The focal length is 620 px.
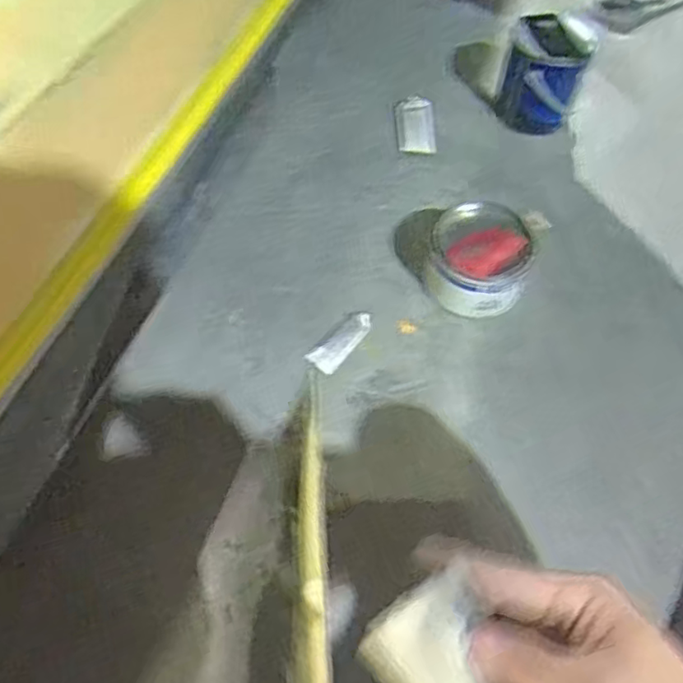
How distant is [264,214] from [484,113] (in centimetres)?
47.7

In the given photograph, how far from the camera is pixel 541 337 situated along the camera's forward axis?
937 mm

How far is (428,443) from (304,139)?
602mm

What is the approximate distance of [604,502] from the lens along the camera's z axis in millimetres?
861

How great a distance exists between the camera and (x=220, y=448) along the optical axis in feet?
2.643

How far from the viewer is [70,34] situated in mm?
296

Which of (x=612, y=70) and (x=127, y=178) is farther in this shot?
(x=612, y=70)

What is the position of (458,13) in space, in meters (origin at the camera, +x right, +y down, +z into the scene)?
(0.279, -0.781, 1.485)

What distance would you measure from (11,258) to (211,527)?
532mm

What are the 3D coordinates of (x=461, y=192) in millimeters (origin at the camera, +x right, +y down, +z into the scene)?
(198, -247, 1031)

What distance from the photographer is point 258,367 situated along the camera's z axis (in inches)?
34.53

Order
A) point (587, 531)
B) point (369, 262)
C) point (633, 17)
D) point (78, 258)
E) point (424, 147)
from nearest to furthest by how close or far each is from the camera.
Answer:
point (78, 258), point (587, 531), point (369, 262), point (424, 147), point (633, 17)

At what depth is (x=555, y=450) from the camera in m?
0.896

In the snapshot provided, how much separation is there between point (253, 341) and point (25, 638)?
45.7cm

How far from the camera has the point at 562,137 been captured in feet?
3.392

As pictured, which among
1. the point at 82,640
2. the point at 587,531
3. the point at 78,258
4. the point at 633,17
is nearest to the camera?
the point at 78,258

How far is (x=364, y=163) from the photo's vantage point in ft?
3.643

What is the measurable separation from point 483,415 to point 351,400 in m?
0.205

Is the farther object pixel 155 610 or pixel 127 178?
pixel 155 610

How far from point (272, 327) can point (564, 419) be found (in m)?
0.451

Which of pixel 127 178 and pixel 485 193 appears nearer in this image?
pixel 127 178

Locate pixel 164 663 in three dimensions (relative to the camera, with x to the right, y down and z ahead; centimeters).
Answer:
(-19.8, 36.0, 69.8)

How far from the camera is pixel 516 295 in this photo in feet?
3.024
